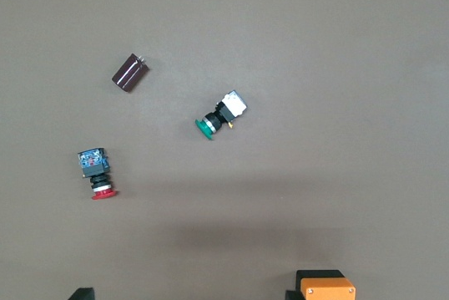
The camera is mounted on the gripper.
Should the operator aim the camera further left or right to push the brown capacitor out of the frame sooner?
right
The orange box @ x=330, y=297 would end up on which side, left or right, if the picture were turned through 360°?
right
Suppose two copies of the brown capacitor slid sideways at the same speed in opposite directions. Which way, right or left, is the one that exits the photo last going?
right
